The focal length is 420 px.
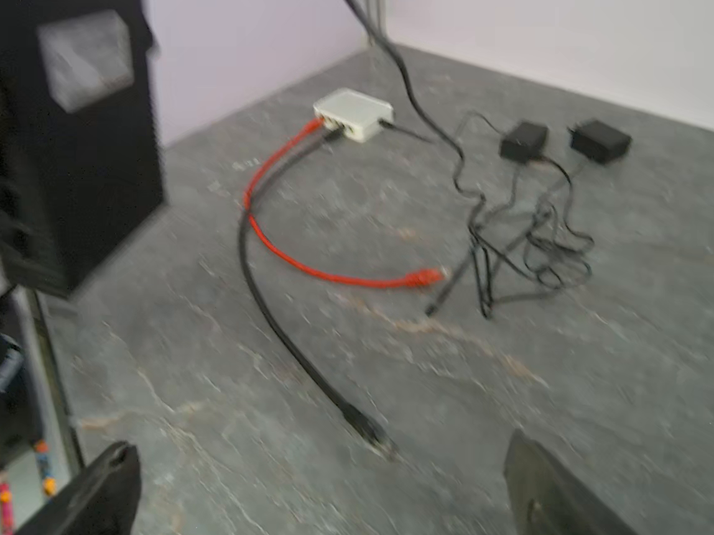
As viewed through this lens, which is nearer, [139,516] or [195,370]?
[139,516]

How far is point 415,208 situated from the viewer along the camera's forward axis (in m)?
0.477

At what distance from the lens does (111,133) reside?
0.460ft

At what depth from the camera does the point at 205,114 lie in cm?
70.2

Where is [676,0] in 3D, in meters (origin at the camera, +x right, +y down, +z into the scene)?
(0.373, -0.296, 0.499)

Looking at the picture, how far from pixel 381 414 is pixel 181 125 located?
0.584m

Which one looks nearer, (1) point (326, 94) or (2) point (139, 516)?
(2) point (139, 516)

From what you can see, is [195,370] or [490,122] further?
[490,122]

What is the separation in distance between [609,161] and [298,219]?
0.358 m

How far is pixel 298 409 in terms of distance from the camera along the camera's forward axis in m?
0.334

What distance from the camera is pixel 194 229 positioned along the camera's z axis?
1.600 feet

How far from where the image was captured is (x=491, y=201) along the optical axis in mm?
472

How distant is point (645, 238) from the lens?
16.46 inches

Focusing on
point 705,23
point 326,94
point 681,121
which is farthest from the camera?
point 326,94

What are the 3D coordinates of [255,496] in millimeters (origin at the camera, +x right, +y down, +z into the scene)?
(-71, 146, 297)

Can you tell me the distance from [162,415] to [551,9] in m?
0.688

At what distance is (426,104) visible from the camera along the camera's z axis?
2.067 ft

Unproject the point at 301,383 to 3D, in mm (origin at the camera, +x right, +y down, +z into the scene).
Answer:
(-47, 87, 347)

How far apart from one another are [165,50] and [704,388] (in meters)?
0.729

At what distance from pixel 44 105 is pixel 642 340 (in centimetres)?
40.1

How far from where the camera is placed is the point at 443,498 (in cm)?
28.9

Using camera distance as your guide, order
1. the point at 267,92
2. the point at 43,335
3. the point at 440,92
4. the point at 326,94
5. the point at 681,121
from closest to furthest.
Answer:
the point at 43,335, the point at 681,121, the point at 440,92, the point at 326,94, the point at 267,92

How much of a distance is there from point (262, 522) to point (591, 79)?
652 mm
